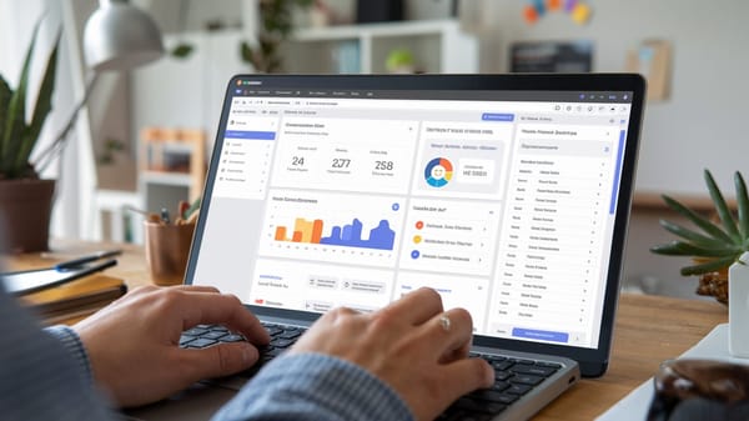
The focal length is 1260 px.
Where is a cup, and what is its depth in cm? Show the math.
Pixel: (167, 251)
Endpoints: (166, 285), (169, 224)
Apparent size = sqrt((169 - 166)^2 + (285 - 224)^2) = 61 px
Physical size ≈ 8.9 cm
Distance = focal length * physical size / apparent size = 1260 * 8.9 / 61 = 183.8 cm
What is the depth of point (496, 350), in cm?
137.5
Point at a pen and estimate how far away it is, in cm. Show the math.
Pixel: (86, 259)
Endpoints: (55, 267), (121, 250)
Apparent size = sqrt((121 - 55)^2 + (267 - 250)^2) = 68 px
Physical size ≈ 10.1 cm
Distance = focal length * physical size / apparent size = 1260 * 10.1 / 68 = 187.1 cm
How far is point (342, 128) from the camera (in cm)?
153.4
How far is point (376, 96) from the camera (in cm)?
152.8
